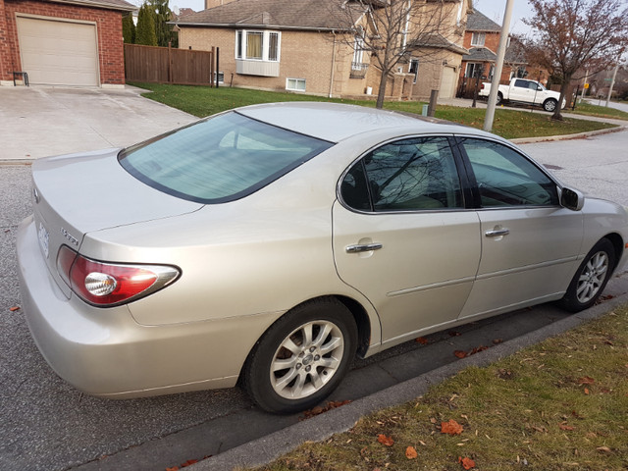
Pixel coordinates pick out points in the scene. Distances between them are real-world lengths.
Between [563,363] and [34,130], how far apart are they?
11.3m

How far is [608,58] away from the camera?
2345 cm

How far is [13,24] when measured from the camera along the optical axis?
18.6 meters

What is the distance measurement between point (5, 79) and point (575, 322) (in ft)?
66.6

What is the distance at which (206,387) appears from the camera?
104 inches

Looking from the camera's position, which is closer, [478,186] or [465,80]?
[478,186]

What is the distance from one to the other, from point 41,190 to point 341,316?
179cm

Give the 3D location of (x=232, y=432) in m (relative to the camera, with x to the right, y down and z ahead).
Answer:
(-0.44, 1.06, 2.86)

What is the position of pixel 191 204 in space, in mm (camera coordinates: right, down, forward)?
(-607, -154, 2629)

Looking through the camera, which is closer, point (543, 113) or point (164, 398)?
point (164, 398)

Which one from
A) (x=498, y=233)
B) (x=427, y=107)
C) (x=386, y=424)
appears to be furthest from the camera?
(x=427, y=107)

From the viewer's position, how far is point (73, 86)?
2045cm

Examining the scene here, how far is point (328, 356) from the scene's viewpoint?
3.01 m

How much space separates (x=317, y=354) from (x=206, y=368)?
66 cm

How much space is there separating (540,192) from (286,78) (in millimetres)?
26691

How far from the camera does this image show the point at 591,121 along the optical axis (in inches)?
1121

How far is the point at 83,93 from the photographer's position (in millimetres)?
18672

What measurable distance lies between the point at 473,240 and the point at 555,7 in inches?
937

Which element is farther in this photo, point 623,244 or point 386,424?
point 623,244

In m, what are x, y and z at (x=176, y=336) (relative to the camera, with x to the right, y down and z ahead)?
(-0.62, 0.45, 2.38)

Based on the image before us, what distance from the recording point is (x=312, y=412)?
10.0ft

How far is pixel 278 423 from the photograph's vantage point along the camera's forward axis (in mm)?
2939

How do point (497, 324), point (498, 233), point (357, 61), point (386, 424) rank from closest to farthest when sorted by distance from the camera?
point (386, 424), point (498, 233), point (497, 324), point (357, 61)
